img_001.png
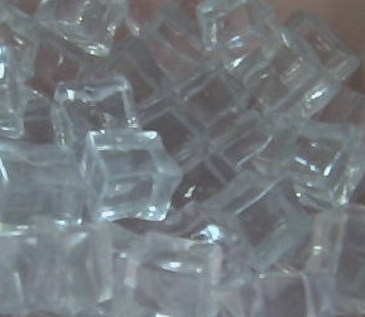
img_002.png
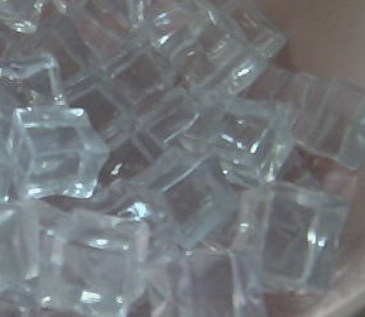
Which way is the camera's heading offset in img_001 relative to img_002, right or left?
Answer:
Left
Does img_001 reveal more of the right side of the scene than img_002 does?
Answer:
No
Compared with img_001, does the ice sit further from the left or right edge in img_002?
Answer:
Right
